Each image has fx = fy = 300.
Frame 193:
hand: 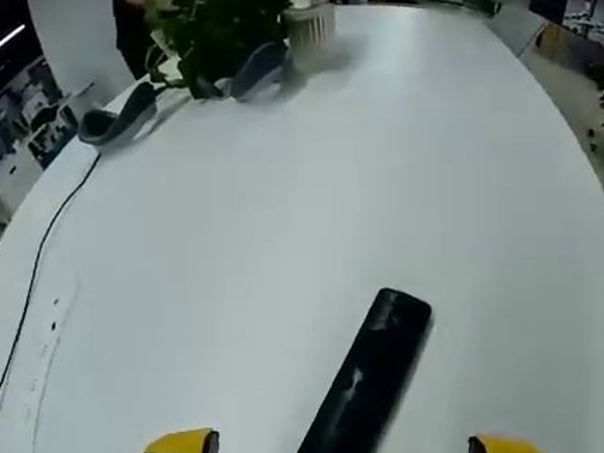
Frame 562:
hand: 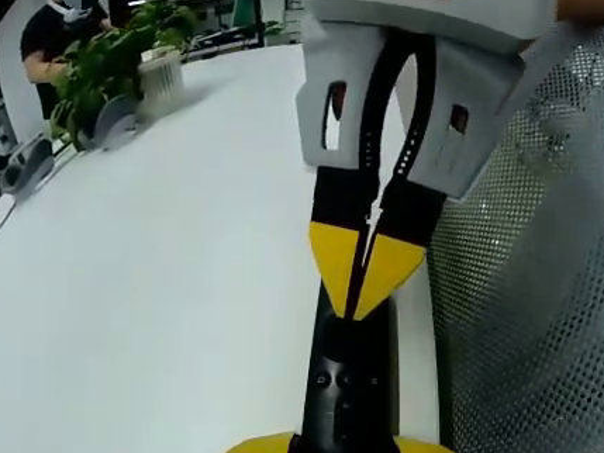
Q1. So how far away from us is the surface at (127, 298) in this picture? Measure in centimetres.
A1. 18.6

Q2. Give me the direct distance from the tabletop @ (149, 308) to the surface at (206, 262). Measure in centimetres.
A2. 5.1

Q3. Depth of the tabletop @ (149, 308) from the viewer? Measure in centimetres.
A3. 17.7

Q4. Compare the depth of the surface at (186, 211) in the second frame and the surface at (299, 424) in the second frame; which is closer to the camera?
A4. surface at (299, 424) in the second frame

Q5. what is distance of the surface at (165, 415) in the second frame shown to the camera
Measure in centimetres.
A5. 12.2

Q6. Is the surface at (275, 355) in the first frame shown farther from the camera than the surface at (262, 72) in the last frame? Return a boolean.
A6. False

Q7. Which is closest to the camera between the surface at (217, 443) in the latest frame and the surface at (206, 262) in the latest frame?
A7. surface at (217, 443) in the latest frame

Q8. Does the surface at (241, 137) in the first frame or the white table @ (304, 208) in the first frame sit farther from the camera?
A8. surface at (241, 137) in the first frame

